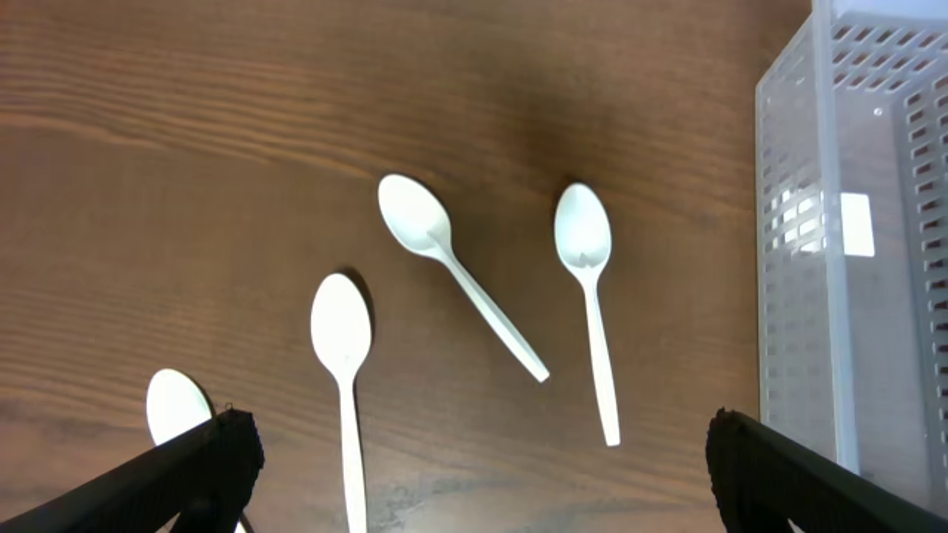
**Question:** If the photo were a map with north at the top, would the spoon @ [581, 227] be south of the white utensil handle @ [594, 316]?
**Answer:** No

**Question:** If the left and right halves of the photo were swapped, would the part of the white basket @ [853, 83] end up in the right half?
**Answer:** No

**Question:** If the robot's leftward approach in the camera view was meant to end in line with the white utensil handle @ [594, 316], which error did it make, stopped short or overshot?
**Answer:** Overshot

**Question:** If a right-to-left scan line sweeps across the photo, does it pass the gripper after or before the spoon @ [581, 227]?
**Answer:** After

